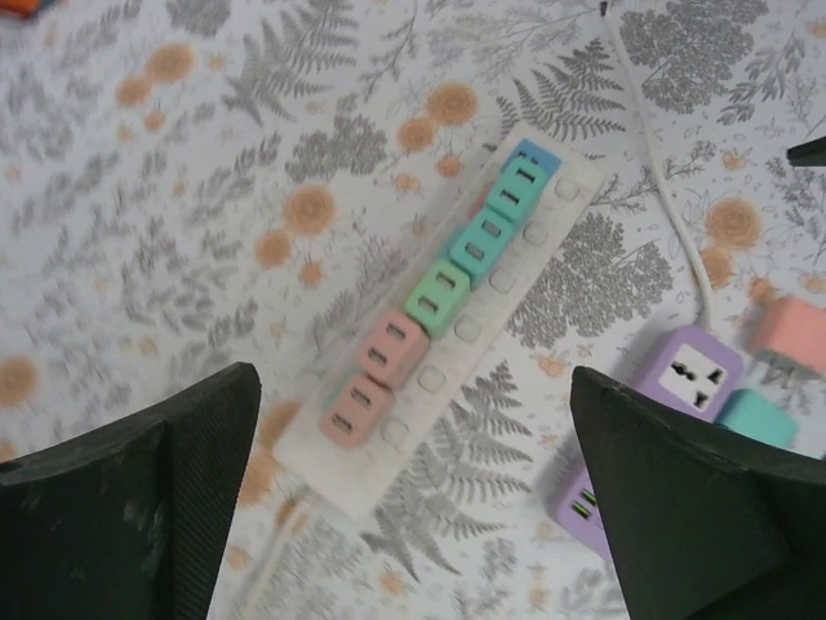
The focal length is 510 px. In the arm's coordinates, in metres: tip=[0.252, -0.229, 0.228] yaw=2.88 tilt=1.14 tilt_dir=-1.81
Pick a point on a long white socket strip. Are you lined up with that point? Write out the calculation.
Long white socket strip: at (471, 330)
Going straight down, the gripper lands at: (432, 417)
Error right in the image: about 0.028 m
Error up in the image: about 0.058 m
Image right, in the arm's axes = (cos(yaw), sin(yaw)) = (cos(2.88), sin(2.88)) = (-0.966, 0.259)
Image up, in the arm's axes = (-sin(yaw), cos(yaw)) = (-0.259, -0.966)
Move = error right * image right + error up * image up = 0.028 * (-0.966, 0.259) + 0.058 * (-0.259, -0.966) = (-0.042, -0.049) m
Goal = tip + move = (0.252, -0.229) + (-0.042, -0.049) = (0.210, -0.278) m
Distance to move = sqrt((-0.042)^2 + (-0.049)^2) = 0.065 m
Lined up (within 0.02 m)? 0.065 >= 0.02, so no
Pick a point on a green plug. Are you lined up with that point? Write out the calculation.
Green plug: at (439, 295)
Going straight down, the gripper lands at: (432, 417)
Error right in the image: about 0.007 m
Error up in the image: about 0.068 m
Image right, in the arm's axes = (cos(yaw), sin(yaw)) = (cos(2.88), sin(2.88)) = (-0.966, 0.259)
Image up, in the arm's axes = (-sin(yaw), cos(yaw)) = (-0.259, -0.966)
Move = error right * image right + error up * image up = 0.007 * (-0.966, 0.259) + 0.068 * (-0.259, -0.966) = (-0.024, -0.064) m
Goal = tip + move = (0.252, -0.229) + (-0.024, -0.064) = (0.228, -0.293) m
Distance to move = sqrt((-0.024)^2 + (-0.064)^2) = 0.068 m
Lined up (within 0.02 m)? 0.068 >= 0.02, so no
